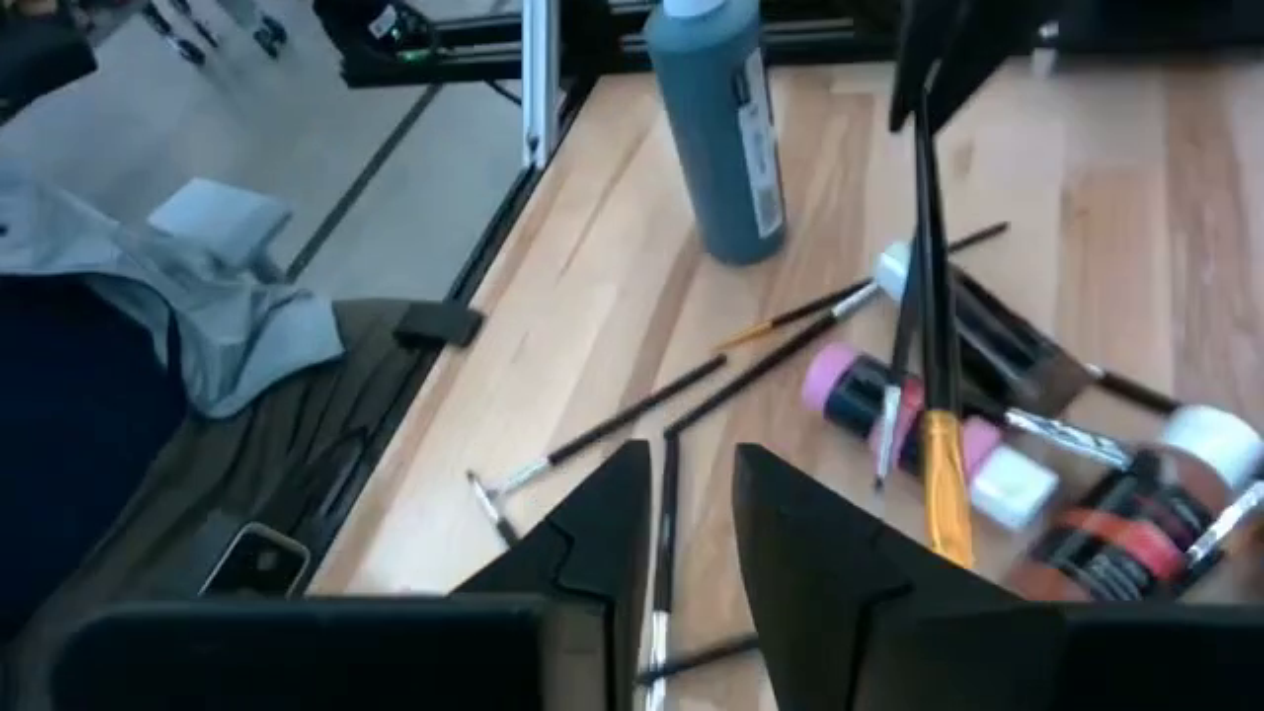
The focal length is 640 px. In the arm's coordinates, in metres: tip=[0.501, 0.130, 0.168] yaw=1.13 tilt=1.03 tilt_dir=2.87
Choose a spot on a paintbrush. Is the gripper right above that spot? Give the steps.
Paintbrush: pixel (941, 358)
Spot straight below the gripper: (785, 674)
Error right in the picture ≈ 0.049 m
Error up in the picture ≈ 0.028 m
Picture right, in the arm's axes = (cos(yaw), sin(yaw)) = (cos(1.13), sin(1.13)) = (0.427, 0.904)
Picture up, in the arm's axes = (-sin(yaw), cos(yaw)) = (-0.904, 0.427)
Move = error right · picture right + error up · picture up = 0.049 · (0.427, 0.904) + 0.028 · (-0.904, 0.427) = (-0.004, 0.056) m
Goal = tip + move = (0.501, 0.130) + (-0.004, 0.056) = (0.497, 0.186) m
Distance to move = √((-0.004)² + 0.056²) = 0.056 m
Lined up (within 0.02 m)? 0.056 ≥ 0.02, so no
